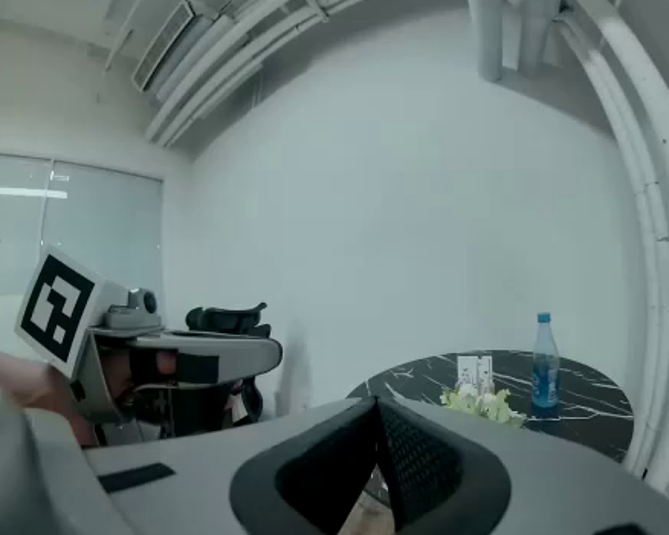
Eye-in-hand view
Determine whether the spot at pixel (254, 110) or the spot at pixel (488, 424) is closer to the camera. the spot at pixel (488, 424)
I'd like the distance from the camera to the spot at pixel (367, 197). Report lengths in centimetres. about 115.8 centimetres
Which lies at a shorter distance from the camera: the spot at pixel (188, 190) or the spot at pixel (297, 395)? the spot at pixel (297, 395)
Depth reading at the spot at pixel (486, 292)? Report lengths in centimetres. about 82.0 centimetres
